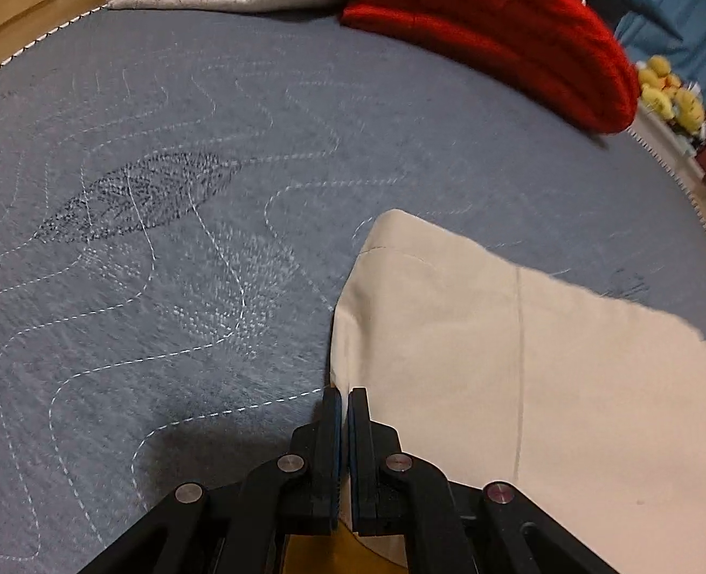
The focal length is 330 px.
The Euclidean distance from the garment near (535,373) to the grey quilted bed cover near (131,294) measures 0.218 m.
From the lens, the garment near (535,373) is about 0.165 m away.
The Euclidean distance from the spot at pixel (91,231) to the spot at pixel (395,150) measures 0.218 m.
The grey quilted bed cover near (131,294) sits 0.135 m from the camera.
